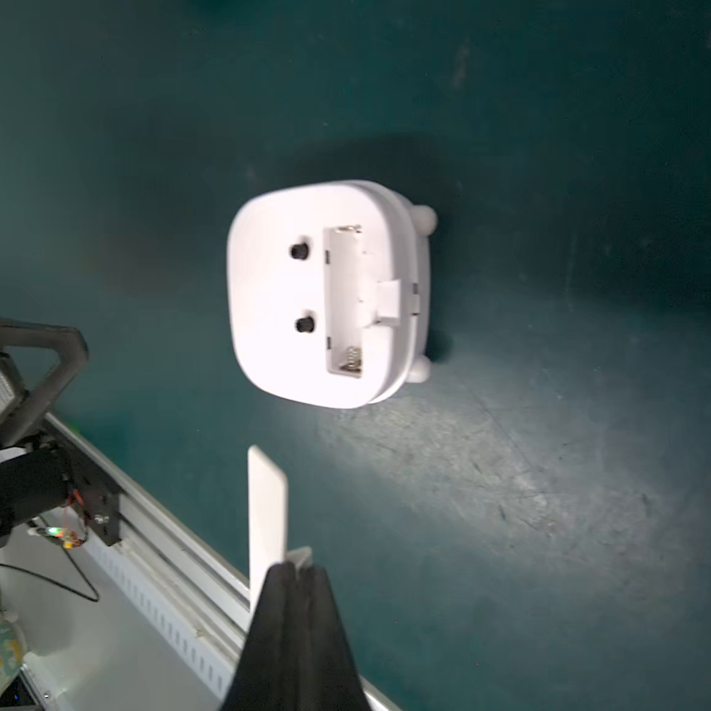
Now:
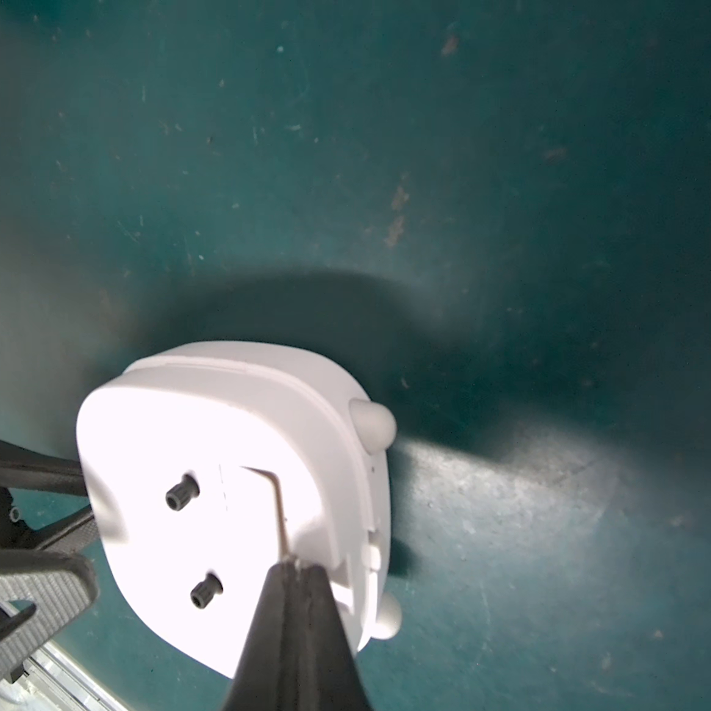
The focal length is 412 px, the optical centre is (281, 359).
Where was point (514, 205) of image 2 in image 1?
[537, 43]
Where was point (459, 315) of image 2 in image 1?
[500, 125]
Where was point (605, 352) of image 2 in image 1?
[597, 129]
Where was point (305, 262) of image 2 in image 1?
[397, 111]
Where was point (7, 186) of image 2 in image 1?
[188, 104]
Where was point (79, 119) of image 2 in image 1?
[250, 46]
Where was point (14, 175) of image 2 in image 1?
[195, 95]
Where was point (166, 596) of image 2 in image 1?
[283, 333]
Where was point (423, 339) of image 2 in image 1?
[476, 147]
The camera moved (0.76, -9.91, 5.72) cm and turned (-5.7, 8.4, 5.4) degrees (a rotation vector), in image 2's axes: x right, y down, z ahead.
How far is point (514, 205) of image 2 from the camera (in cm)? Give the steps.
Same point in image 1: (537, 43)
Lens distortion: small, but non-square pixels can throw off triangulation
Depth ≈ 9.5 cm
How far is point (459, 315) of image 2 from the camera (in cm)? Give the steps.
Same point in image 1: (500, 125)
Lens distortion: small, but non-square pixels can throw off triangulation
Depth ≈ 10.7 cm
